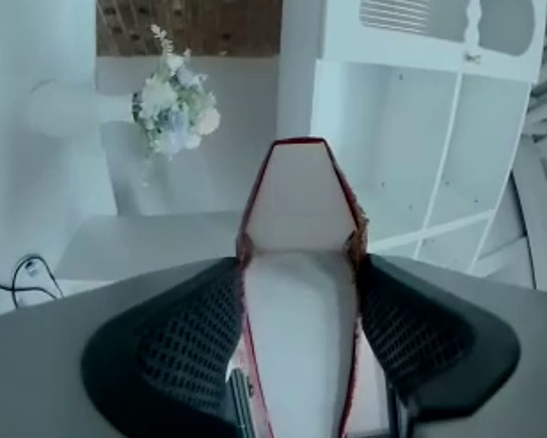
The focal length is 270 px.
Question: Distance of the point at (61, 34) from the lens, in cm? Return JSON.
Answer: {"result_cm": 39.8}

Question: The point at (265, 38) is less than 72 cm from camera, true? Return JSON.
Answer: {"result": false}

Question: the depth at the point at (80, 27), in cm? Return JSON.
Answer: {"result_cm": 44.5}

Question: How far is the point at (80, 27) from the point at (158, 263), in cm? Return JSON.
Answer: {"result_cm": 55.8}

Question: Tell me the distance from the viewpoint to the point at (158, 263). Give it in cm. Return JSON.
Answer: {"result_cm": 56.0}

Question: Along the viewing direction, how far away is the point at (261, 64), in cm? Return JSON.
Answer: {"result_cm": 106.0}

